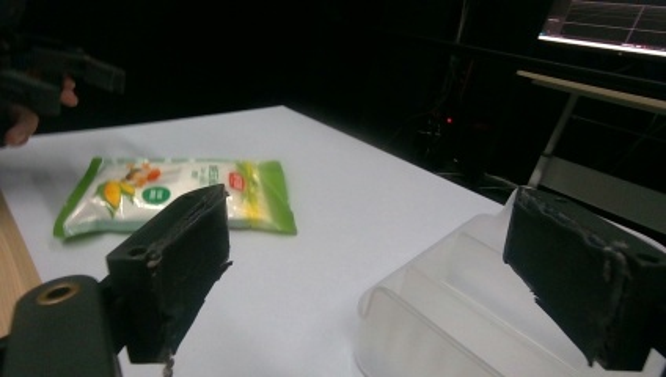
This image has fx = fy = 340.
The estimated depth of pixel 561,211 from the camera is 79 millimetres.
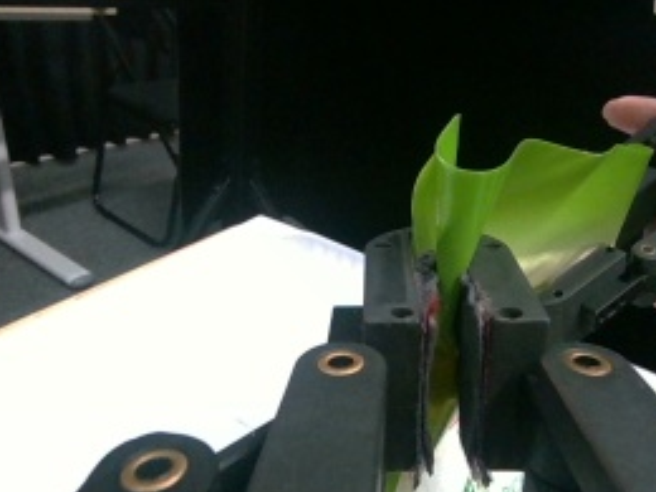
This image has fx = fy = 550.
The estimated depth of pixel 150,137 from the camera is 2792 millimetres.
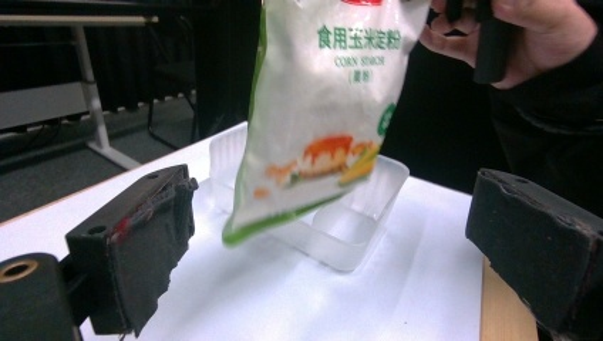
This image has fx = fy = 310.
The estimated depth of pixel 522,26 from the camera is 227 millimetres.
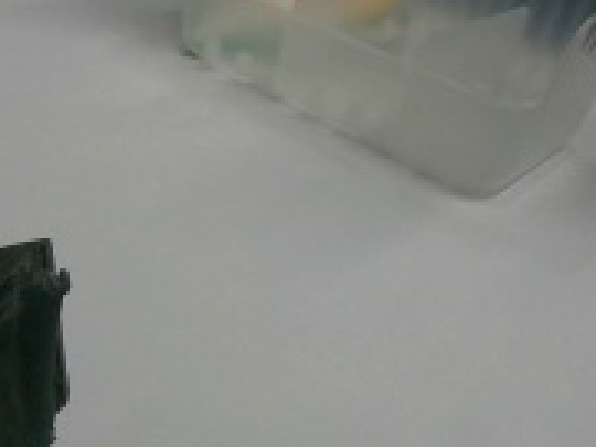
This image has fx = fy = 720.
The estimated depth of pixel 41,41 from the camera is 418 millimetres.
